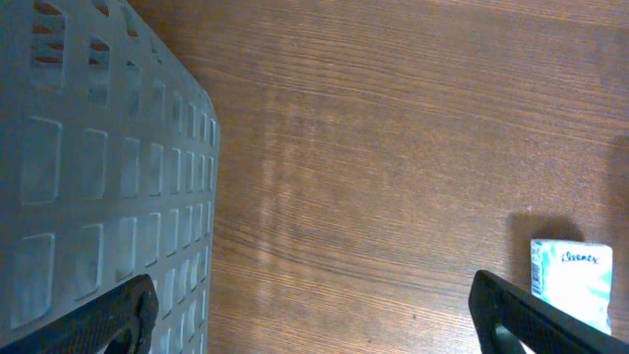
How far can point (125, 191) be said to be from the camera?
5.64 inches

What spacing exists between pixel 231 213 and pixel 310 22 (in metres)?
0.20

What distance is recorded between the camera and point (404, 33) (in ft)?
0.99

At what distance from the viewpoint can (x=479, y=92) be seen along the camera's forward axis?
0.29 metres

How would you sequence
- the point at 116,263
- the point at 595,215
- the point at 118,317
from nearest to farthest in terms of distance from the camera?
1. the point at 118,317
2. the point at 116,263
3. the point at 595,215

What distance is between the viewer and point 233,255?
1.022ft

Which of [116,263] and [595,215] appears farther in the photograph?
[595,215]

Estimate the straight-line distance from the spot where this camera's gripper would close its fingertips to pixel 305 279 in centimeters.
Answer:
21.9

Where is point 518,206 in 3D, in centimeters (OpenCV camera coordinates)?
(18.4, 2.6, 28.8)

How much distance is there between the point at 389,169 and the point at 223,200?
16.4 centimetres

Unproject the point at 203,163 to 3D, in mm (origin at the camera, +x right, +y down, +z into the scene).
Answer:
(-93, -12, 265)

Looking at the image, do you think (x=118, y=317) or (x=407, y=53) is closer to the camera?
(x=118, y=317)

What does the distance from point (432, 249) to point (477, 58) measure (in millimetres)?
182

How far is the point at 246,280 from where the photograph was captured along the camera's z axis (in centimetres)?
31.0

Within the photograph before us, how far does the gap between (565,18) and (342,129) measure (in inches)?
8.95

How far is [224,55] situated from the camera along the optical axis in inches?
12.55

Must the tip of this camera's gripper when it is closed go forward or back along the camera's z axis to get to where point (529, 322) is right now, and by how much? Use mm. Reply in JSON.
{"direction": "back", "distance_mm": 26}

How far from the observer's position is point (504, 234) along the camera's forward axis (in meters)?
0.29

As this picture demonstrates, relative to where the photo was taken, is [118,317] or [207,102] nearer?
[118,317]

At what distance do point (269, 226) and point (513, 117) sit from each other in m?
0.25

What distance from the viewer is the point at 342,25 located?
309mm

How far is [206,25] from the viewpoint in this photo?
322 mm

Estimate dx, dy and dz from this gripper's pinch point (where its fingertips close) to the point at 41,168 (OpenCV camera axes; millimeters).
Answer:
(-84, -37, 2)

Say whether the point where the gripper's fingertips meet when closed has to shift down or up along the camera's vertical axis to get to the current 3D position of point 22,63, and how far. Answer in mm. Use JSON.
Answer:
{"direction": "up", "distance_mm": 67}

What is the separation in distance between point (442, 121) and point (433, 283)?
15.1cm

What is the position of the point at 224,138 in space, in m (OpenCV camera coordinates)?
(-0.091, -0.039, 0.316)

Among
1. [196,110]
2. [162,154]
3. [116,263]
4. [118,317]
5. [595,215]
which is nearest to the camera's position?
[118,317]
